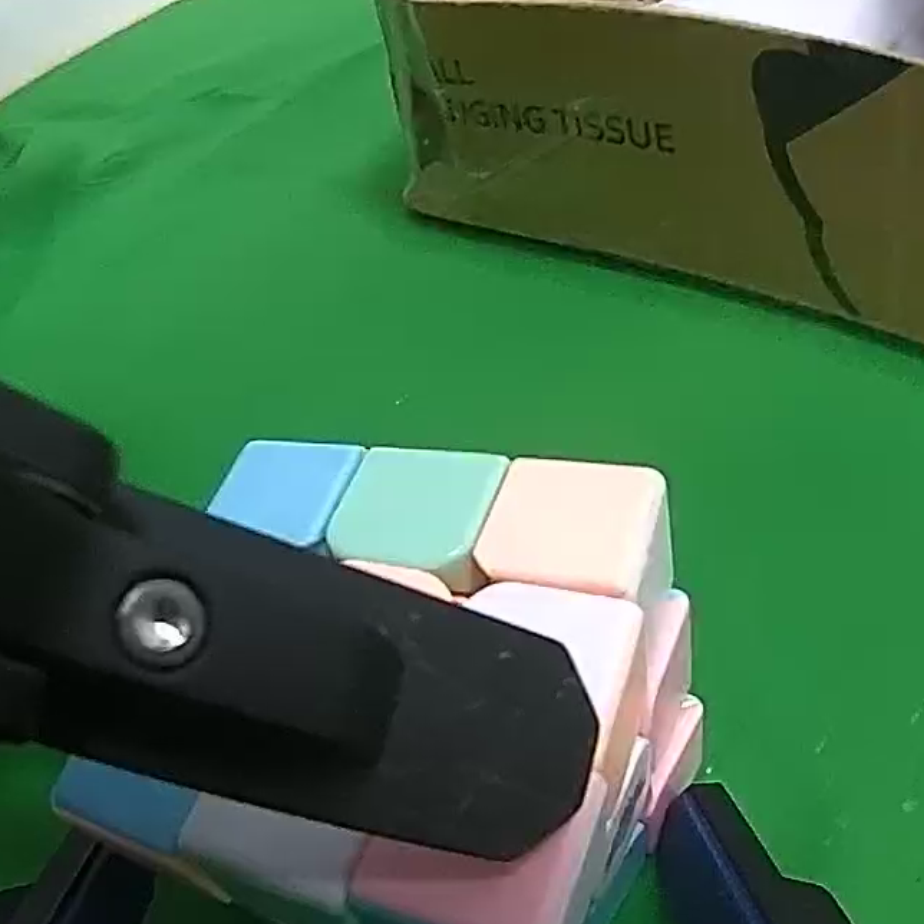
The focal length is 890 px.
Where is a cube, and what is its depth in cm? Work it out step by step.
Pixel: (521, 517)
Opposite edges: (486, 515), (669, 538)
Size in pixels = √((669 − 486)² + (538 − 515)²) = 184 px
Physical size ≈ 2.2 cm
Distance = focal length × physical size ÷ size in pixels = 890 × 2.2 ÷ 184 = 10.6 cm
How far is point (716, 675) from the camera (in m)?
0.147
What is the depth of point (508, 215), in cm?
23.8
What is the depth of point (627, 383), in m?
0.196
